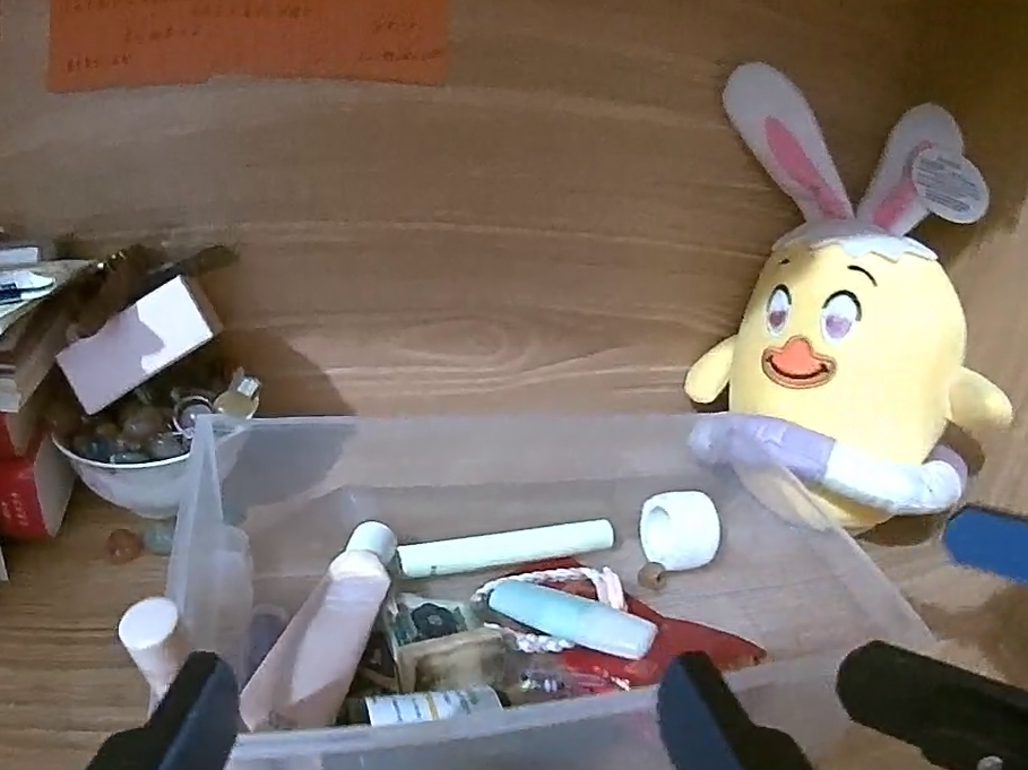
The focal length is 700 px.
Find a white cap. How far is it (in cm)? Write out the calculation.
Position in the image: (679, 524)
Endpoints: (679, 491), (679, 570)
Size in pixels = 570 - 491 = 79 px
True size ≈ 3.9 cm
Distance from the camera = focal length × true size / size in pixels = 700 × 3.9 / 79 = 34.6 cm
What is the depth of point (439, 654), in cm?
25.2
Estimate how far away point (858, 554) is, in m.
0.24
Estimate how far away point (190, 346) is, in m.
0.30
